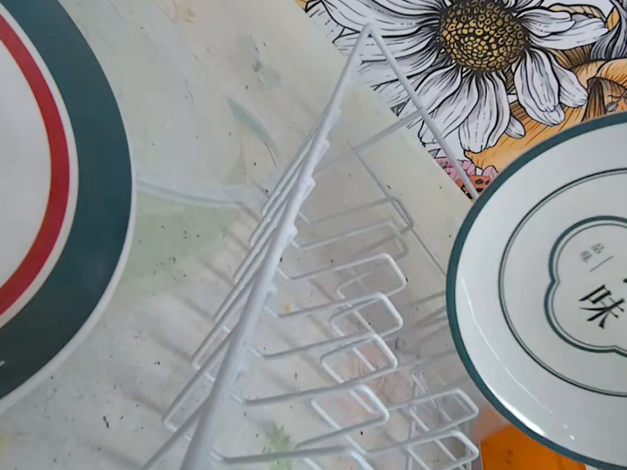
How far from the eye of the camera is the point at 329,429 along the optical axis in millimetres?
325

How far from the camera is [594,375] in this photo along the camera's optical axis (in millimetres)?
257

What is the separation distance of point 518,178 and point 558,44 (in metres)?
0.394

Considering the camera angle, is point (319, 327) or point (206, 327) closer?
point (206, 327)

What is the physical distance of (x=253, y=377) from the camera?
0.292 meters

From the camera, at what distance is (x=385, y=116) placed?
57.7 centimetres

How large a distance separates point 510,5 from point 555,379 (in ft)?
1.303

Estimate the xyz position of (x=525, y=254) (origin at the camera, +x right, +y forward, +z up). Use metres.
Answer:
(0.108, 0.251, -0.009)

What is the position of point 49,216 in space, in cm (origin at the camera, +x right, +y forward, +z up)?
(-10.0, 21.3, 0.7)

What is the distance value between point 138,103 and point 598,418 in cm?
29.7

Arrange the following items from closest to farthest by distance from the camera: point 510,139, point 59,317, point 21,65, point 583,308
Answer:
point 59,317 < point 21,65 < point 583,308 < point 510,139

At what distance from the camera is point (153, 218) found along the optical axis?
0.918 feet

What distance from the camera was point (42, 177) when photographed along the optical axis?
0.218 metres

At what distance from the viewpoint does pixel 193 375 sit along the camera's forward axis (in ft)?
0.860

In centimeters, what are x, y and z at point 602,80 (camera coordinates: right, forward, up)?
(34.8, 57.4, 17.5)

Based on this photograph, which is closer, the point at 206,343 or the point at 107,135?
the point at 107,135

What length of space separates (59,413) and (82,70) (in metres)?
0.134

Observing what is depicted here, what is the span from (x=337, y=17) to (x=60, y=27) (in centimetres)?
35.6

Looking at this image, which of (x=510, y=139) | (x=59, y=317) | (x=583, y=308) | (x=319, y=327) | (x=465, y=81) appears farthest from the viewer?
(x=510, y=139)

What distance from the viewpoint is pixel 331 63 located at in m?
0.517

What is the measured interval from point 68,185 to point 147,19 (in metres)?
0.155

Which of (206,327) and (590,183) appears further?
(206,327)

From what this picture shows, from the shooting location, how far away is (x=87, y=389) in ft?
0.739
